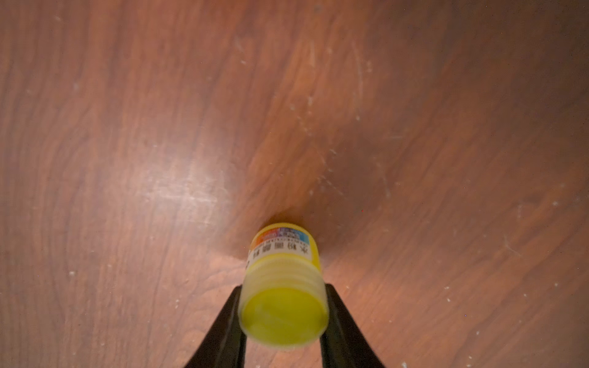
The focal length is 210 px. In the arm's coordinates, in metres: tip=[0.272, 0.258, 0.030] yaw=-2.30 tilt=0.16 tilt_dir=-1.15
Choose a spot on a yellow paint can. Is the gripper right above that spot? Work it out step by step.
Yellow paint can: pixel (284, 286)
Going straight down, the gripper lands at: (287, 299)
Error right in the picture: about -0.002 m
Error up in the picture: about 0.025 m
Picture right, in the arm's axes = (cos(yaw), sin(yaw)) = (cos(-2.30), sin(-2.30)) = (-0.666, -0.746)
Picture up, in the arm's axes = (-sin(yaw), cos(yaw)) = (0.746, -0.666)
Move = error right * picture right + error up * picture up = -0.002 * (-0.666, -0.746) + 0.025 * (0.746, -0.666) = (0.020, -0.015) m
Goal = tip + move = (0.272, 0.258) + (0.020, -0.015) = (0.292, 0.243) m
Distance to move = sqrt(0.020^2 + (-0.015)^2) = 0.025 m
Lined up (within 0.02 m)? 0.025 >= 0.02, so no
